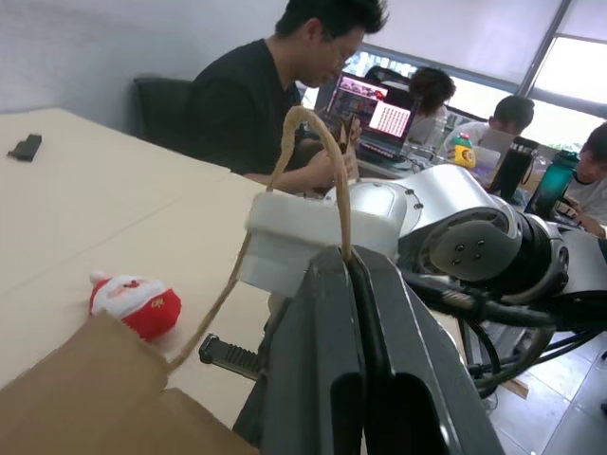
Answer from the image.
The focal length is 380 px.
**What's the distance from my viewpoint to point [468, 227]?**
The depth is 22.7 centimeters.

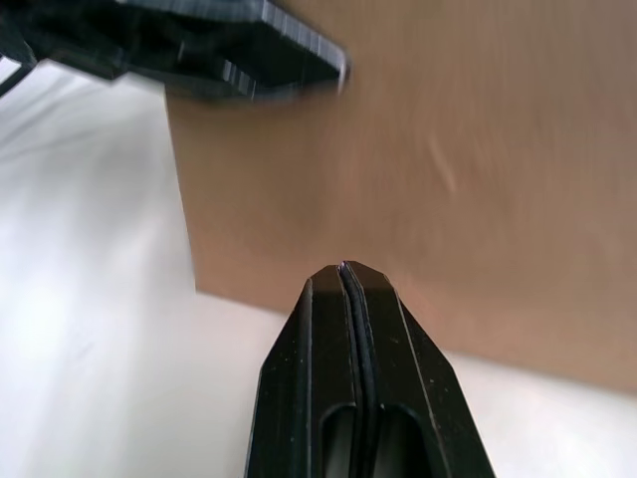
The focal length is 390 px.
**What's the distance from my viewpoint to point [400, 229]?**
The depth is 11.1 centimeters.

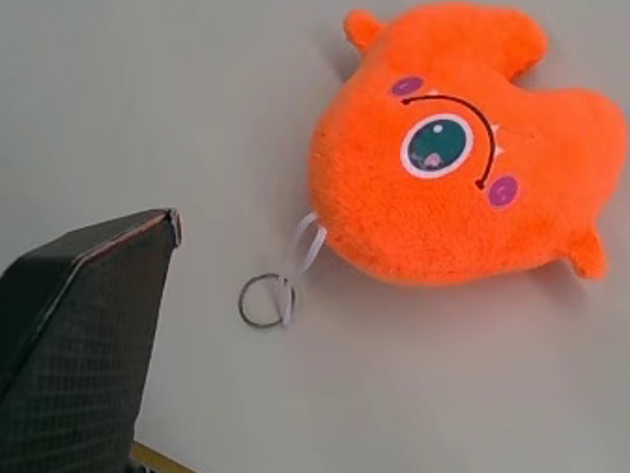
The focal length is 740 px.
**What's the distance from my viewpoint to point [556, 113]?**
The depth is 21.3 centimeters.

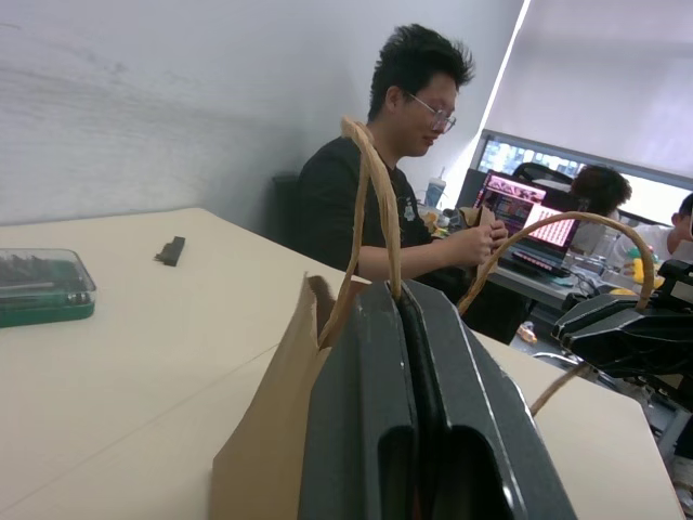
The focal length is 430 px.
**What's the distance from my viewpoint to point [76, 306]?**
The depth is 42.8 centimeters.

